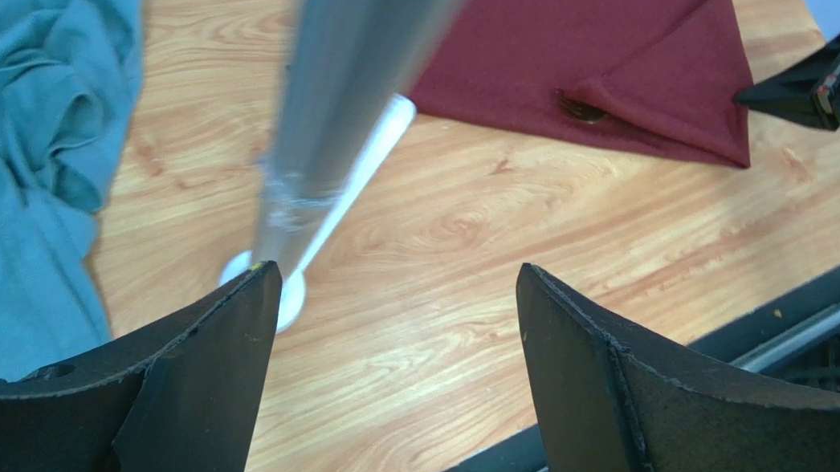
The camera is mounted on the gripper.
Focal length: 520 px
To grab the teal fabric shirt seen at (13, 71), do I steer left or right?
The answer is left.
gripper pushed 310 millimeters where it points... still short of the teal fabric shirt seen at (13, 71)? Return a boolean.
False
